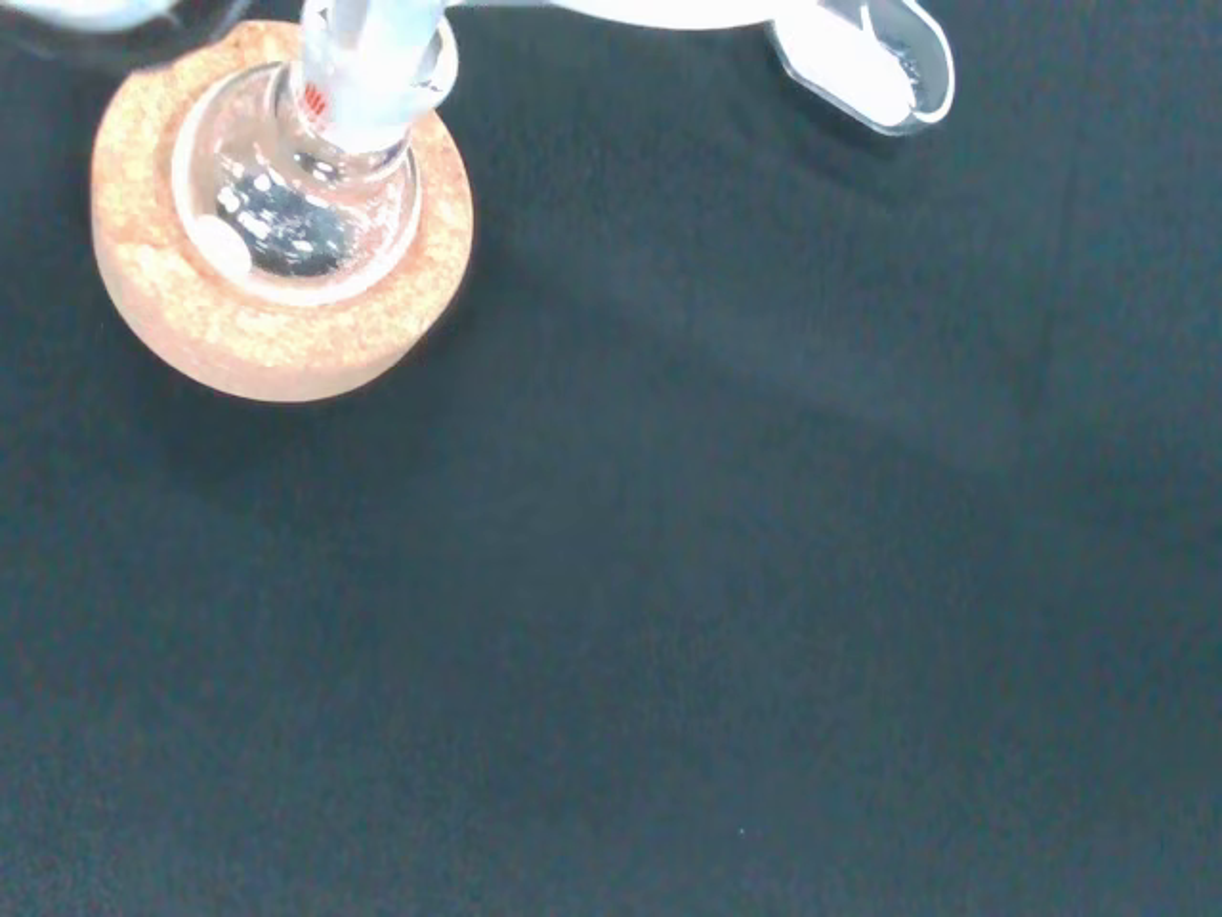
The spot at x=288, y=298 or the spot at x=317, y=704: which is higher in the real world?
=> the spot at x=288, y=298
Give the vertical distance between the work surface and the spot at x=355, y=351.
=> 0.028 m
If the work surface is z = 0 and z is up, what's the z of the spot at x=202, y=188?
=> 0.032 m
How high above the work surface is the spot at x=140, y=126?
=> 0.029 m
